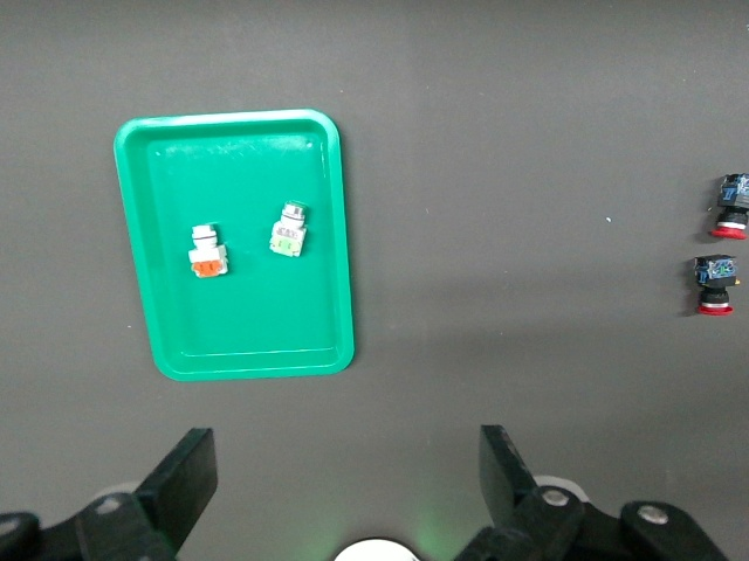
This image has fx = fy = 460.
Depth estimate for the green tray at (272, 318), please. The camera is 0.604 m from the green tray at (272, 318).
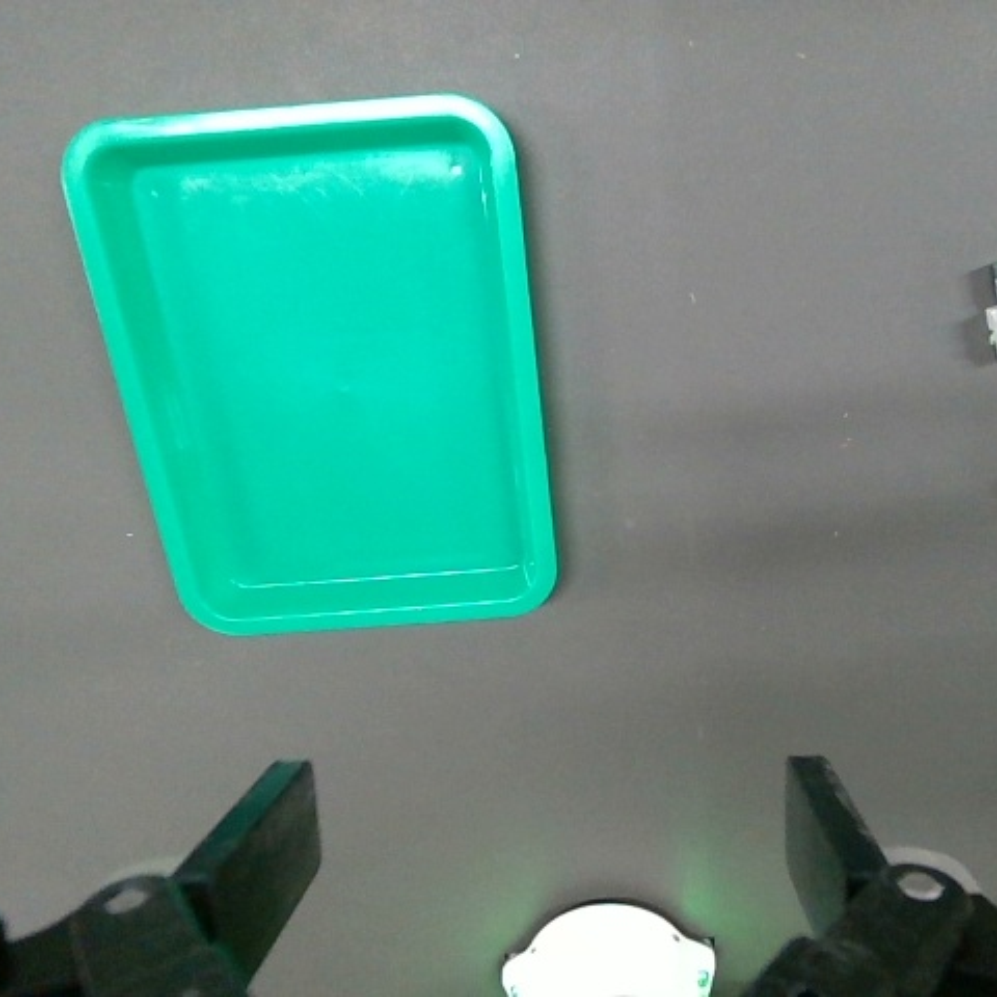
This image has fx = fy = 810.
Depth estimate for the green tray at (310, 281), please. The camera is 0.507 m from the green tray at (310, 281).
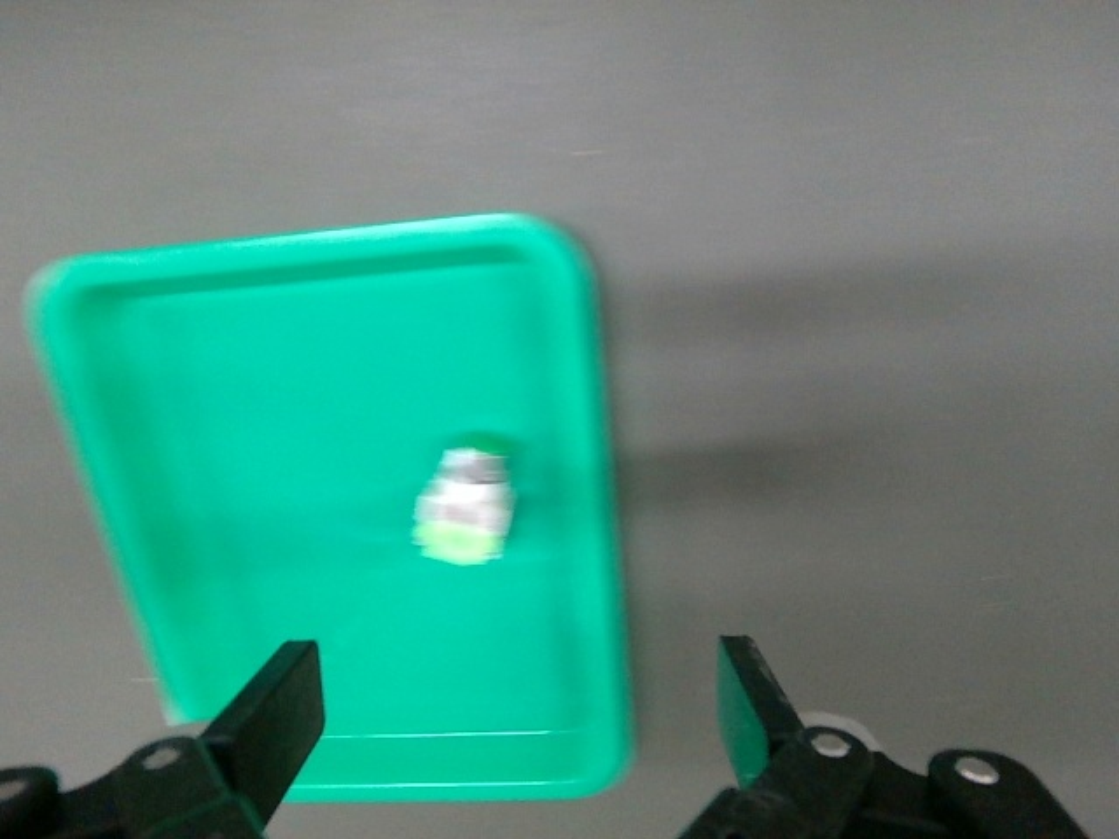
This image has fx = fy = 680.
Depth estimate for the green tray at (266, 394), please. The camera is 0.349 m from the green tray at (266, 394).
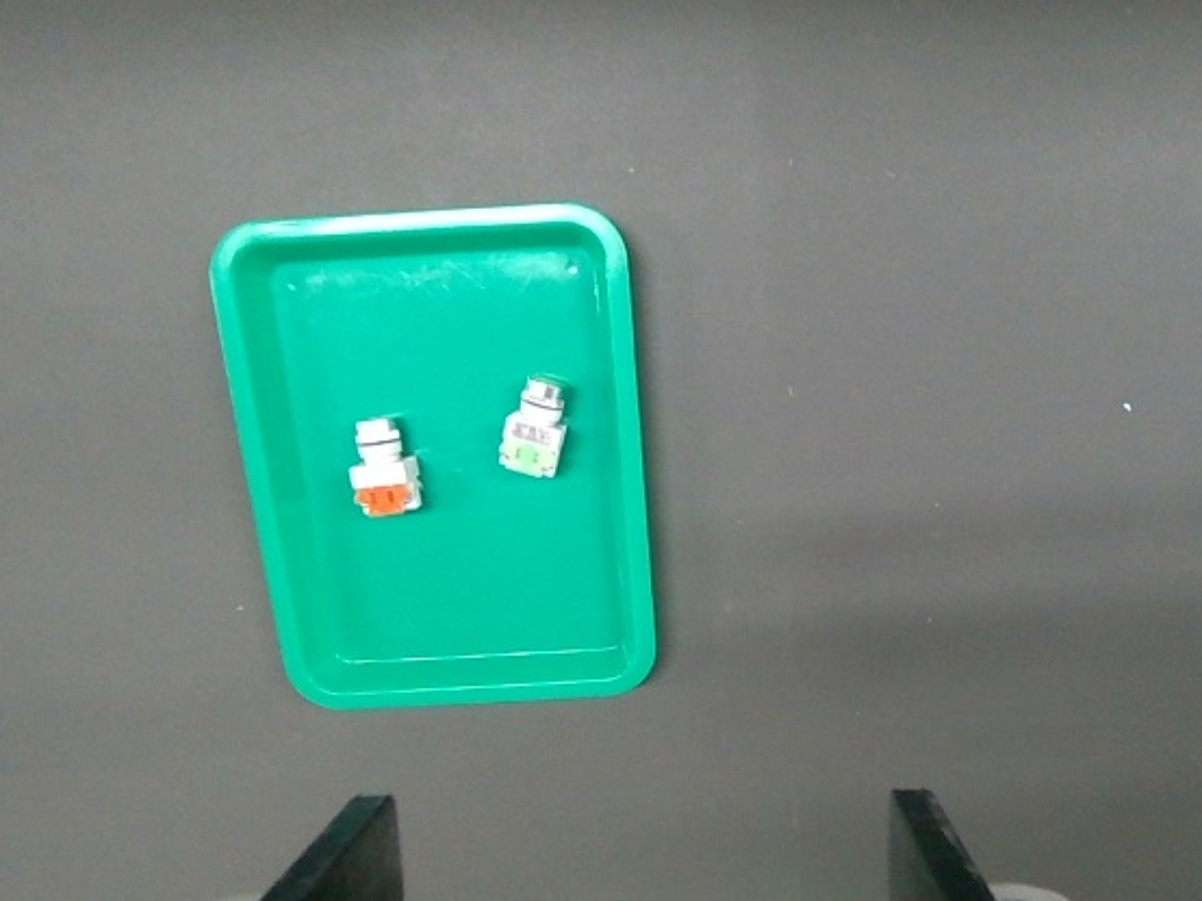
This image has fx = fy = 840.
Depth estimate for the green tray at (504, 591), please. The camera is 0.605 m from the green tray at (504, 591).
